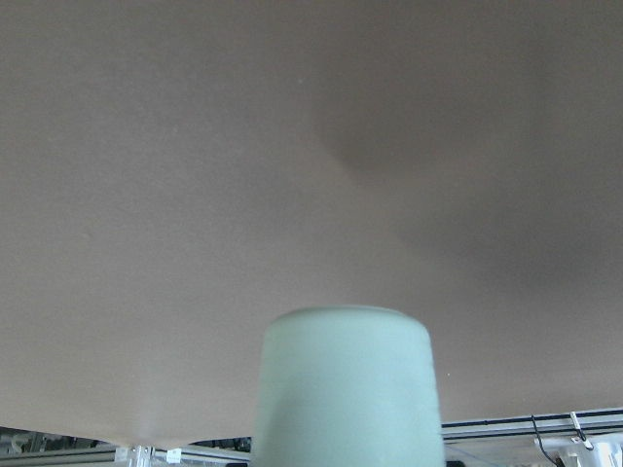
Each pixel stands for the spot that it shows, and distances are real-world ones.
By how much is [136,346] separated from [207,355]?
0.184 ft

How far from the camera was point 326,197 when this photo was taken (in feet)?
0.588

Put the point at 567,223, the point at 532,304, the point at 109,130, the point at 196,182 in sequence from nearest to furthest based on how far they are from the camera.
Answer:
the point at 109,130 → the point at 196,182 → the point at 567,223 → the point at 532,304

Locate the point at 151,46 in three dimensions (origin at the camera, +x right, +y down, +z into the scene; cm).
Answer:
(-4.2, -5.0, 11.9)

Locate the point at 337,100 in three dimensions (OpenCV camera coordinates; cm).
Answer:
(0.8, -4.1, 13.6)

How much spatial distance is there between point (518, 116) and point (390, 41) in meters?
0.052

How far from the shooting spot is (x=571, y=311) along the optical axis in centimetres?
29.4

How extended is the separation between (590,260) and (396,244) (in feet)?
0.339

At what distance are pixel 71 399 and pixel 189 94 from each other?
50.9 centimetres

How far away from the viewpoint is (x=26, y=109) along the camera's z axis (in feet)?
0.451

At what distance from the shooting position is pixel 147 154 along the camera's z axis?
0.513ft

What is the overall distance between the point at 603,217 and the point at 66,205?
8.87 inches

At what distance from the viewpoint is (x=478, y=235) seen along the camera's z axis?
207 mm

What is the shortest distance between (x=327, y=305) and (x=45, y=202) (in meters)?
0.162

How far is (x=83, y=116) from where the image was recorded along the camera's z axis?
0.461ft

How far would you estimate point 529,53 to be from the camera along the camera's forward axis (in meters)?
0.122

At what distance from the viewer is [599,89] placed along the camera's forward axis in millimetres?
133

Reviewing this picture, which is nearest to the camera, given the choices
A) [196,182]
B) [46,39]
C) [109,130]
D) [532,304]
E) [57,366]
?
[46,39]

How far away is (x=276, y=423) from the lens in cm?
12.9

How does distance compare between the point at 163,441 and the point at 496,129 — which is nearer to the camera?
the point at 496,129

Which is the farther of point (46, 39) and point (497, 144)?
point (497, 144)

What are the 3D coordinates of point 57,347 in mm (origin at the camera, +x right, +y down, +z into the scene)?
(-197, 87, 350)

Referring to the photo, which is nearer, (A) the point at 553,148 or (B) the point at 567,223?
(A) the point at 553,148
